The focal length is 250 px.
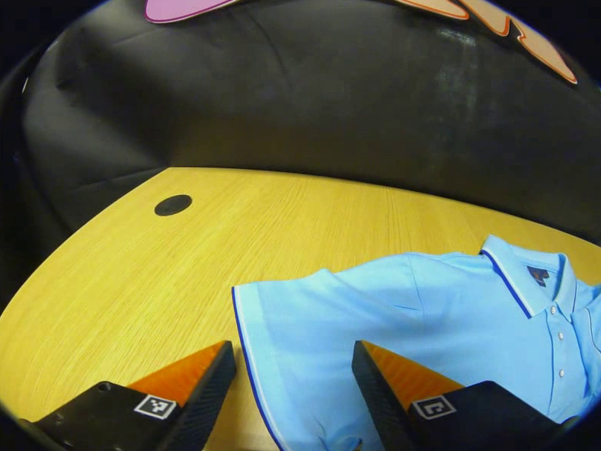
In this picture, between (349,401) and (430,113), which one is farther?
(430,113)

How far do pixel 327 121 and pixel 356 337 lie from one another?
28.2cm

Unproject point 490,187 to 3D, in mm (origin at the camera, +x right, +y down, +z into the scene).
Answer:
(281, -72, 278)

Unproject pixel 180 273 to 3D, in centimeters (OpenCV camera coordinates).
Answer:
(-10.0, 4.3, 18.0)

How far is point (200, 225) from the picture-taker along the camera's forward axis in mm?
238

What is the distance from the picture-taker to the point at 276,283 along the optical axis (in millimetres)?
172

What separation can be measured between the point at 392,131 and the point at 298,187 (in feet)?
0.49

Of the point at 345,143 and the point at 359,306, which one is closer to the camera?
the point at 359,306

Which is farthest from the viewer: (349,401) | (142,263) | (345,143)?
(345,143)

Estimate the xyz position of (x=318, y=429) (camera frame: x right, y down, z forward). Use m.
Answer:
(0.010, 0.122, 0.085)

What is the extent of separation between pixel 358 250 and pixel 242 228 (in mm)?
112

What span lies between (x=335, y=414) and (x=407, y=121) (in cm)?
33.8

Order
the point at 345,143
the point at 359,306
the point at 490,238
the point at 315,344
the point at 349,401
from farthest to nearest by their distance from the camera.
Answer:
the point at 345,143
the point at 490,238
the point at 359,306
the point at 315,344
the point at 349,401

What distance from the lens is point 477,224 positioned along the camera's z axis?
251 mm

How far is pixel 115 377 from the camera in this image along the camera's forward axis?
0.305 ft

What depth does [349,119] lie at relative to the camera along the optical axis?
28.3 cm

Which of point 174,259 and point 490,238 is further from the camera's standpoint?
point 490,238

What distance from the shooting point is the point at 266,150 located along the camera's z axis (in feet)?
1.14

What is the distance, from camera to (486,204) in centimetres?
29.7

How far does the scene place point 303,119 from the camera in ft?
0.98

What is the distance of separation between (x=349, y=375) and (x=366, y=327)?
4.0cm

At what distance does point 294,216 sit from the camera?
9.76 inches

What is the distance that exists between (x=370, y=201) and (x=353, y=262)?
4.60 inches
